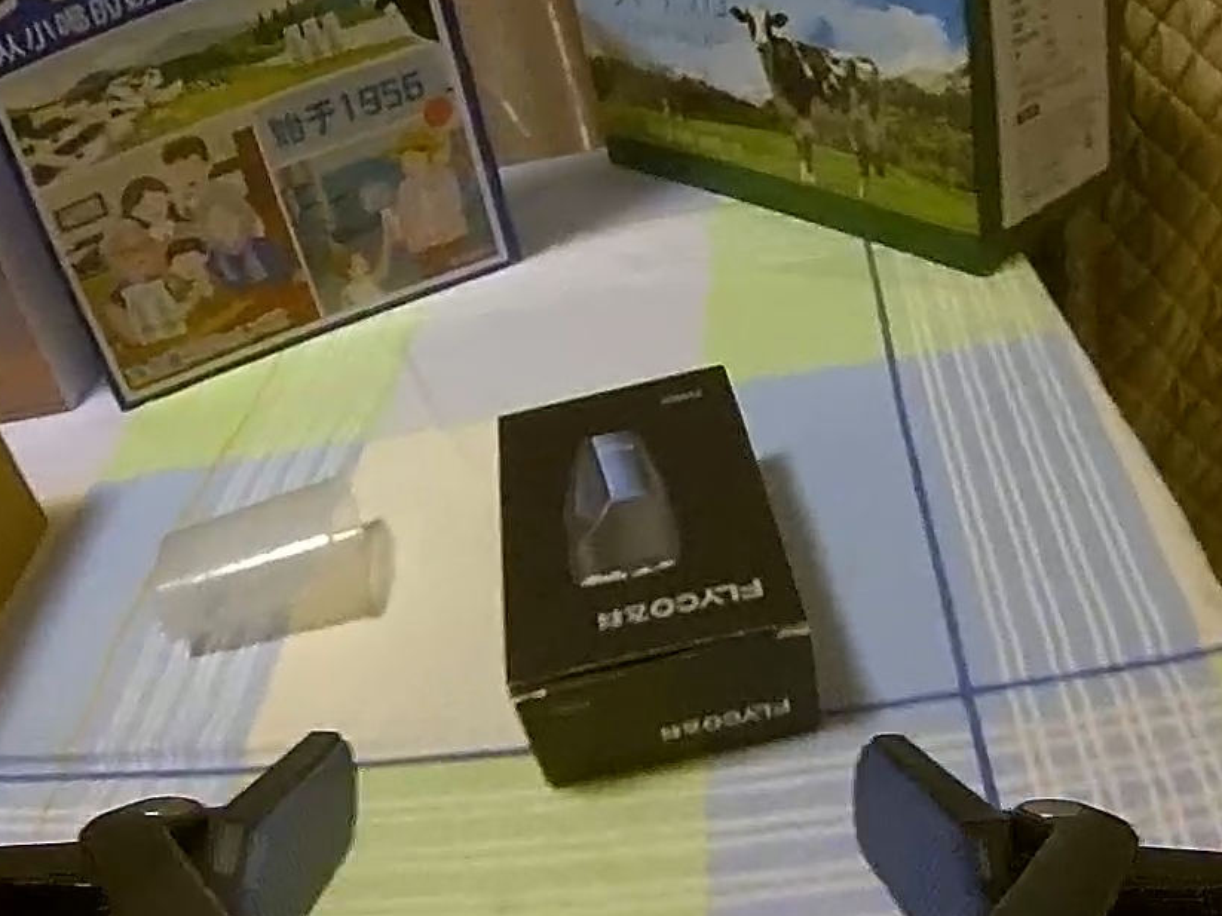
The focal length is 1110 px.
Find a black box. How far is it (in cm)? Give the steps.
Position in the image: (652, 610)
Edges: (505, 607), (781, 543)
Span in pixels = √((781 − 505)² + (607 − 543)²) = 283 px
True span ≈ 7.7 cm
Depth = focal length × true span / span in pixels = 1110 × 7.7 / 283 = 30.2 cm
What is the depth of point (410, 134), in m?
0.516
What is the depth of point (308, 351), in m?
0.547
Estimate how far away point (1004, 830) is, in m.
0.095
